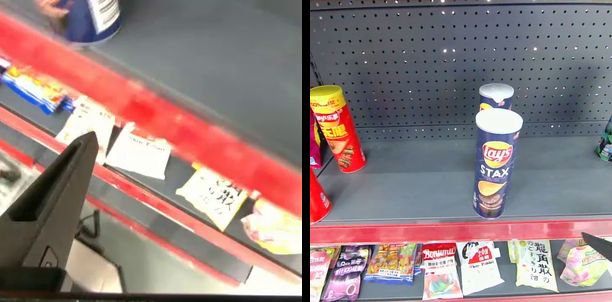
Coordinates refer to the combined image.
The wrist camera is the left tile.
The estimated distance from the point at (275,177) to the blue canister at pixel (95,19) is 0.191 m.
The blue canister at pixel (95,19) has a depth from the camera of 0.224 m.
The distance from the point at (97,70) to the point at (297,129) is 0.177 m.
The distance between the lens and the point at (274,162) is 0.206 m.
